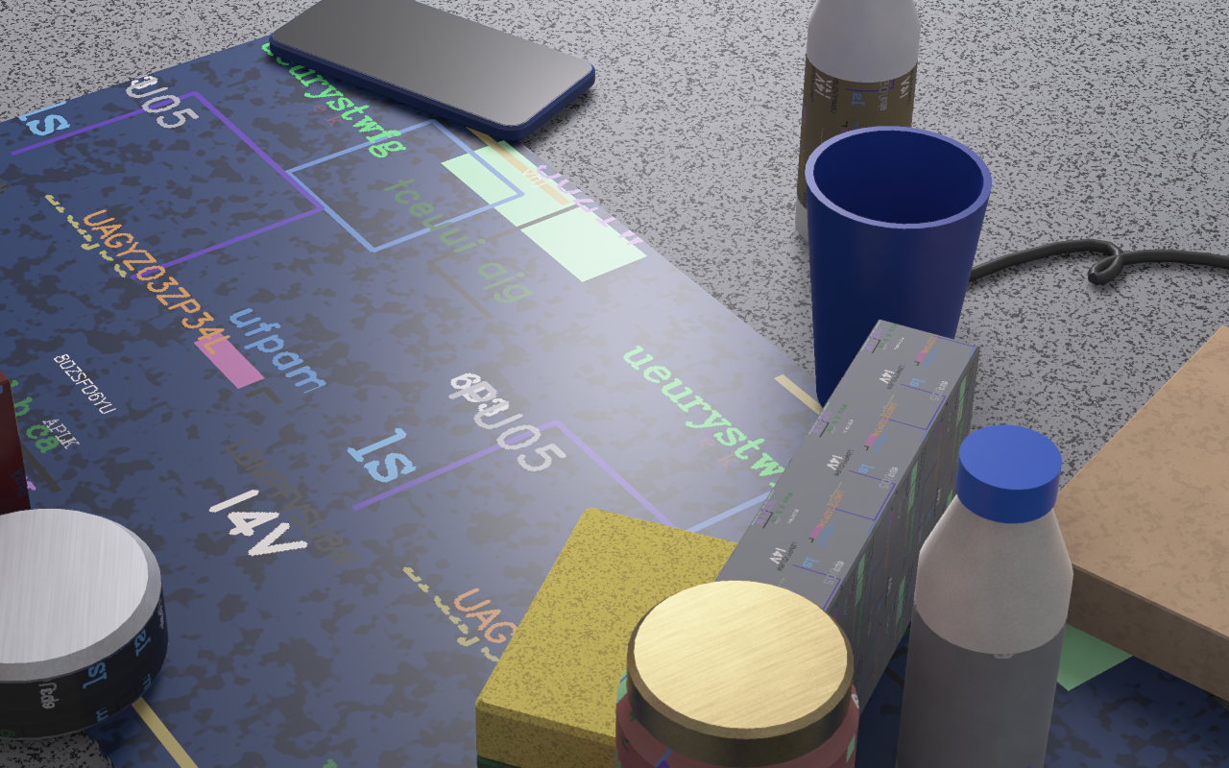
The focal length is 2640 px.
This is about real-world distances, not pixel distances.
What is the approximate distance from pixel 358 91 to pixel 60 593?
38.5 cm

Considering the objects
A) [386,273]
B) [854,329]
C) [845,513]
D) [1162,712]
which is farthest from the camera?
[386,273]

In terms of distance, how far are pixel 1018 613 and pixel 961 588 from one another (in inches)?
0.72

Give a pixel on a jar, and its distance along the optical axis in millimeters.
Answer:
(736, 683), 723 millimeters

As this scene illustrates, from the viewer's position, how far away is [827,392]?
1.011 m

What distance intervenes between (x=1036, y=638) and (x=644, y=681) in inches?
5.37

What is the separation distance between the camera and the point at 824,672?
72.6 cm

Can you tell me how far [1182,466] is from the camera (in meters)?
0.952

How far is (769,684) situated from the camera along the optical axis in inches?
28.45

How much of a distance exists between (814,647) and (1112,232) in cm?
44.1

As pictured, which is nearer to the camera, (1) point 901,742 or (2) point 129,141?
(1) point 901,742

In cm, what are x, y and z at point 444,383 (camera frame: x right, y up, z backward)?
(-6.6, 0.0, -103.0)

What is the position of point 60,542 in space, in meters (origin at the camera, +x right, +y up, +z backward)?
(-0.189, -0.054, -0.900)

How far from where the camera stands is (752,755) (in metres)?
0.713

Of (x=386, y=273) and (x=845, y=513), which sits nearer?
(x=845, y=513)

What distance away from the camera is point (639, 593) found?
88.9cm

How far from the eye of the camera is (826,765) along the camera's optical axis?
0.725m

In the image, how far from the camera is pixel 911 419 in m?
0.877
